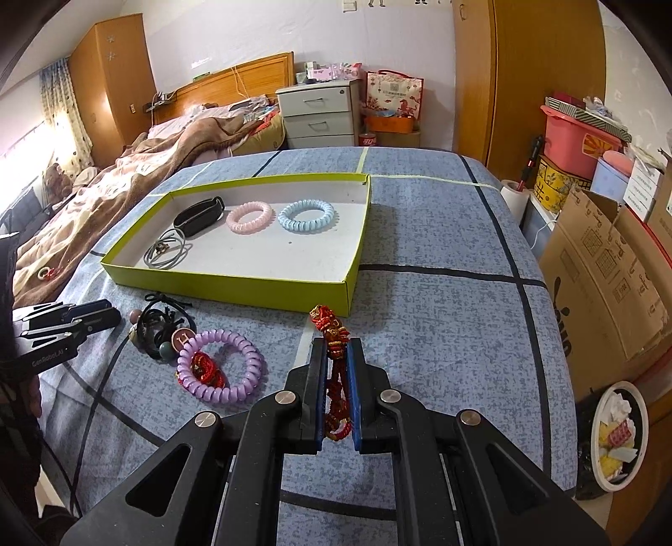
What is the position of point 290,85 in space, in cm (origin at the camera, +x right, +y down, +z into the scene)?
(-29.0, -129.7, 132.4)

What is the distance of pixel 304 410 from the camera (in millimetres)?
71

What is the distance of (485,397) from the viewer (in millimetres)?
117

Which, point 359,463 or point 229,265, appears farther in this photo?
point 229,265

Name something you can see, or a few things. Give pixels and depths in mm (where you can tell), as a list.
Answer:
- yellow-green tray [235, 279]: 159 mm
- purple coil tie [221, 366]
- red braided bracelet [334, 336]
- pink bin [576, 143]

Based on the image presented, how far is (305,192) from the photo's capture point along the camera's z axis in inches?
10.54

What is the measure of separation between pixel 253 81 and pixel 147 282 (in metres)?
1.85

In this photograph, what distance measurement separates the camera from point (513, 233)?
0.21 meters

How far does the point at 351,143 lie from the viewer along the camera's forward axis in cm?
126.6

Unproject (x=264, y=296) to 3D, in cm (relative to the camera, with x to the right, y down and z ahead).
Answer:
(-4.6, 0.9, 16.6)

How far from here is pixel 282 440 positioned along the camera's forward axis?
0.06 metres

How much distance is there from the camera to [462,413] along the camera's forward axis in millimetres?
63

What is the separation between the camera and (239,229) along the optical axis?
242 millimetres

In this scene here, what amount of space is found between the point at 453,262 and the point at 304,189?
0.556 feet

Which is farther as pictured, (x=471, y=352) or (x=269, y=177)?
(x=269, y=177)

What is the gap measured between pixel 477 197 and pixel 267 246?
0.24 m

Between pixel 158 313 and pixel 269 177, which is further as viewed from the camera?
pixel 269 177

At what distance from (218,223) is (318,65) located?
1.70m
